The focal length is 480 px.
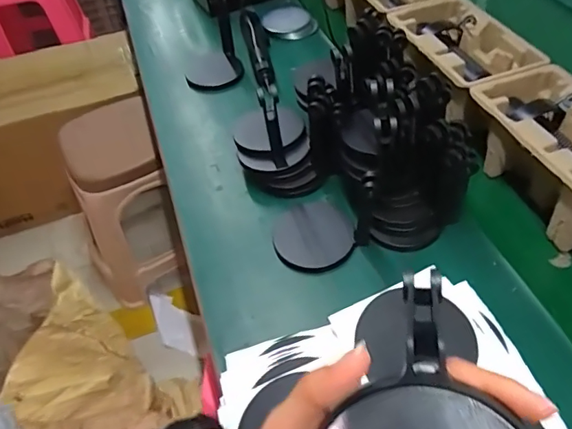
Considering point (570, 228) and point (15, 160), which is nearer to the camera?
point (570, 228)

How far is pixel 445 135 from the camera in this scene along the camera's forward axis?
1.635 feet

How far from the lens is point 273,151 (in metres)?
0.638

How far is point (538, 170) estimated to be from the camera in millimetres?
590

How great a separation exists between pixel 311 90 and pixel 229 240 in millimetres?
215

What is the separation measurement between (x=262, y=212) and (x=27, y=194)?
1.134 m

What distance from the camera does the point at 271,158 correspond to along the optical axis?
0.642 metres

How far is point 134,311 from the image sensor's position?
4.488 ft

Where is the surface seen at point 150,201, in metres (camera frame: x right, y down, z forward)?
(-0.442, -0.045, 1.614)

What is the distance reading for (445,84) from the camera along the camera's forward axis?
0.486 meters

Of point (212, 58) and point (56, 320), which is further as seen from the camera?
point (212, 58)

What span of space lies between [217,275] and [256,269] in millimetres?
48

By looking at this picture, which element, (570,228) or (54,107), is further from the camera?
(54,107)

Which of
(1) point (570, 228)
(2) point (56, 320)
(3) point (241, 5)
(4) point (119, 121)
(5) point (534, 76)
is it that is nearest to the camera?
(1) point (570, 228)

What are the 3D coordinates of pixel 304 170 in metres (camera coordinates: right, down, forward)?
(0.026, -0.059, 0.638)

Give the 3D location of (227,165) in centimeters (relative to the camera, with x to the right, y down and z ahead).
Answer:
(-8.3, -7.2, 69.1)

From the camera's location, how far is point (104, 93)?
1456 mm

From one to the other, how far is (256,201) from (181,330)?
0.767 meters

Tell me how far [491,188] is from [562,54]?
847 mm

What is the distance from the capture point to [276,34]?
0.902 metres

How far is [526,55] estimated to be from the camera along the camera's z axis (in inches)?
26.07

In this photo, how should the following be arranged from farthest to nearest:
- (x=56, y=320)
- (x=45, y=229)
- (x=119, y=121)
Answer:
(x=45, y=229) → (x=119, y=121) → (x=56, y=320)

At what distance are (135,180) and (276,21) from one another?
0.500m
